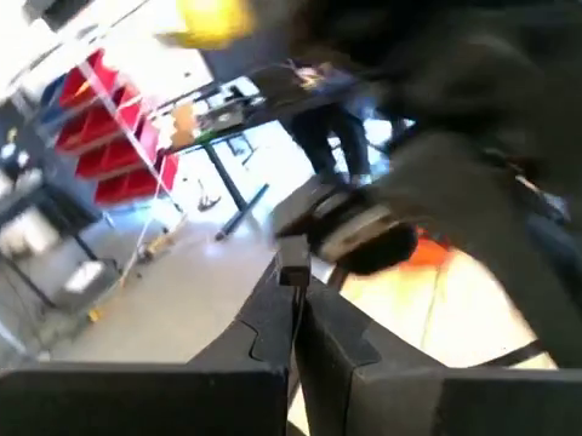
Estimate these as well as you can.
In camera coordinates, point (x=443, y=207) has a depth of 131 millimetres.
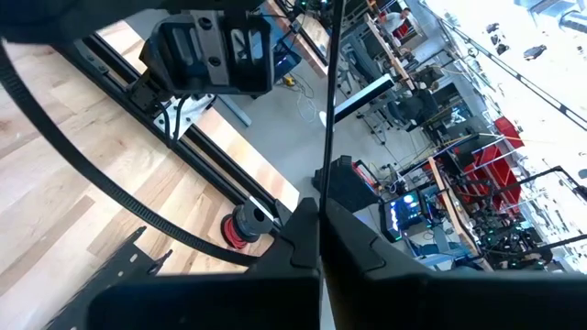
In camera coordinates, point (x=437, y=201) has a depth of 3335 millimetres.
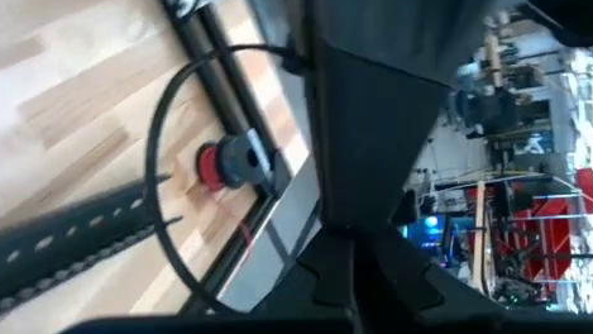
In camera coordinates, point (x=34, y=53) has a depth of 365 millimetres.
